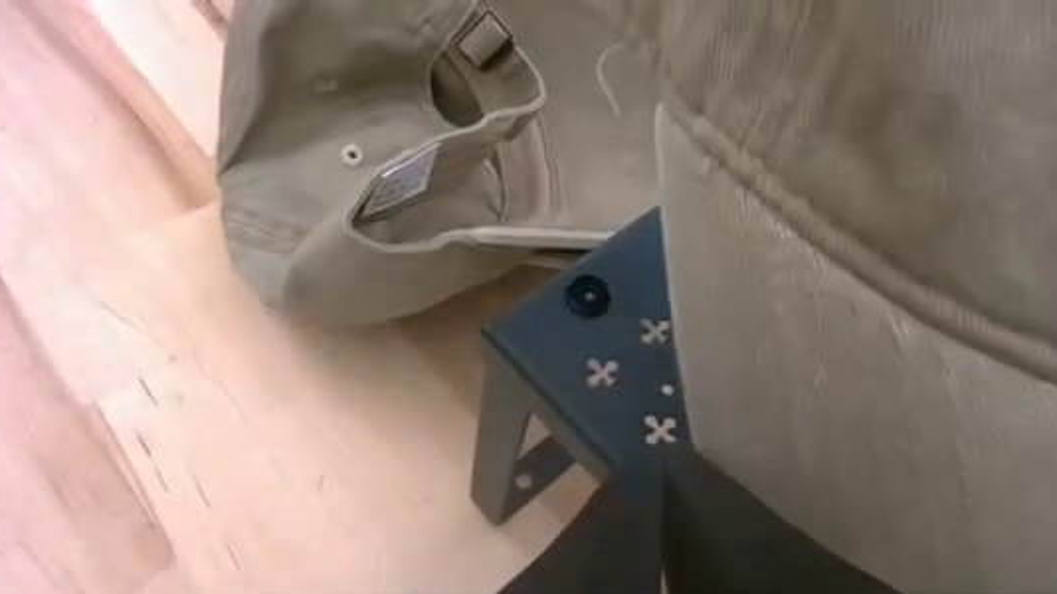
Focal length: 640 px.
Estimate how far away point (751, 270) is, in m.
0.105
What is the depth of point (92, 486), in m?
0.226
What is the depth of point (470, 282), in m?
0.232
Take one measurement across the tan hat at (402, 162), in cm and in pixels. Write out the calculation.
True size ≈ 14.3 cm
Endpoints: (220, 162), (553, 162)
Size in the image = 553 − 220 = 333 px
